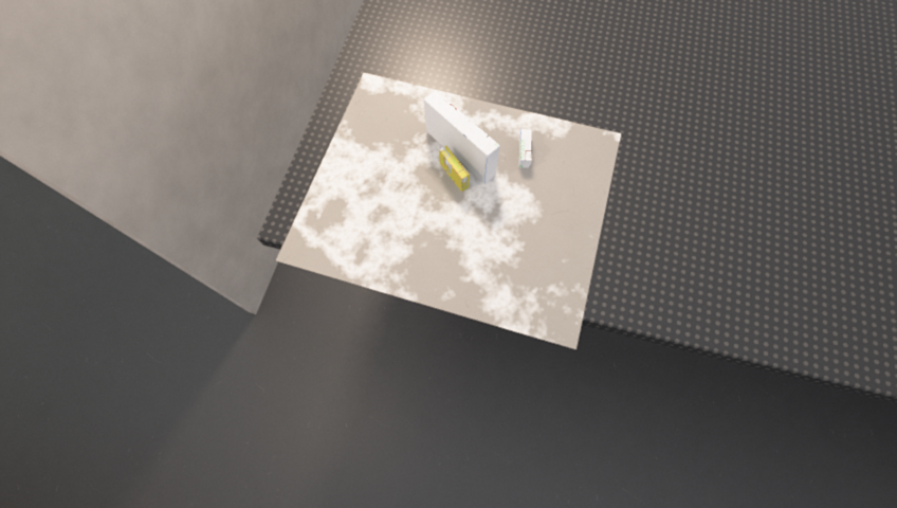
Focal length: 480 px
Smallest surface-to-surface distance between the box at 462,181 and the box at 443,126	1 cm
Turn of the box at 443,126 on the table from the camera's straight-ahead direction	41 deg
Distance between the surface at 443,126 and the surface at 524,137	12 cm
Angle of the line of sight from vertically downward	22 deg
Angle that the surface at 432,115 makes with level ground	90 deg
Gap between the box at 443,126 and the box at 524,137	4 cm
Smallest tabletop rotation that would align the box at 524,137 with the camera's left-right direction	86 deg
